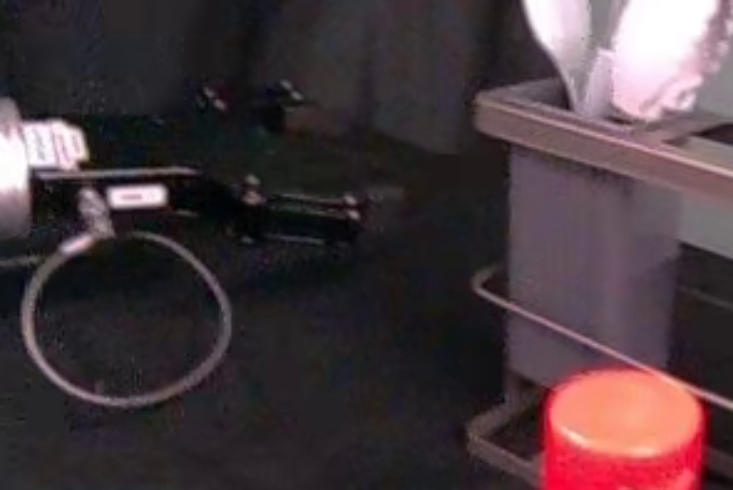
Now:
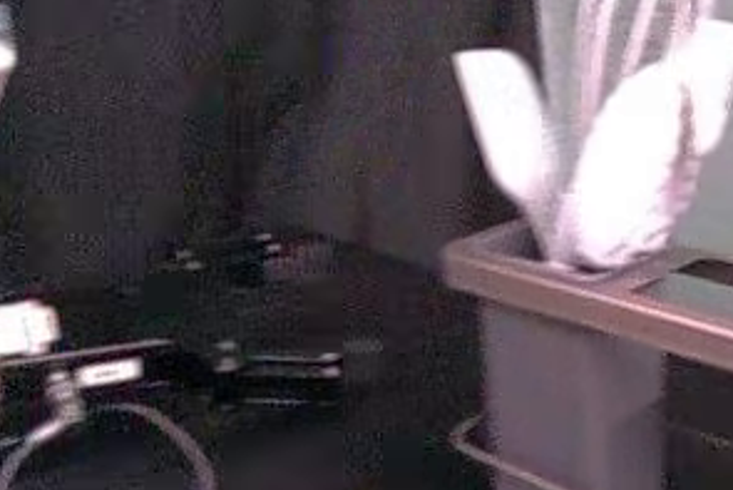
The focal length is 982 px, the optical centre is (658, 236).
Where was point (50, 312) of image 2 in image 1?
[79, 133]
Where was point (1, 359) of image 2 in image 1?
[33, 171]
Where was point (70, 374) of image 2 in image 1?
[99, 193]
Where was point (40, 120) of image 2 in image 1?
out of view
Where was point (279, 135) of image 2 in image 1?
[287, 10]
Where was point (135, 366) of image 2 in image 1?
[161, 193]
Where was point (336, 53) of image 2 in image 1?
out of view
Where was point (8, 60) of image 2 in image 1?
out of view
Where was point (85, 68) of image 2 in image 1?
out of view
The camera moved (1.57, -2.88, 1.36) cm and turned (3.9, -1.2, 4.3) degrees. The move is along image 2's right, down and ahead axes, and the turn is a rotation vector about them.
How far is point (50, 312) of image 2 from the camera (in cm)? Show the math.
Match in image 1: (79, 133)
Lens distortion: small
With the camera's turn undone = (79, 133) rotated by (-3.9, 1.2, -4.3) degrees = (105, 243)
Disparity in y = 243 - 312 = -69 px
Pixels from centre = 243 - 236 = 7 px
Depth = (focal length × move down - pixels from centre × move ahead) / disparity = (982 × (-2.88) - 7 × 1.36) / (-69) = (-2828.16 - 9.52) / (-69) = -2837.68 / (-69) = 41.1 cm
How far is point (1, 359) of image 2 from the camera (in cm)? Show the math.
Match in image 1: (33, 171)
Lens distortion: too large to triangulate
Estimated depth ≈ 38.6 cm
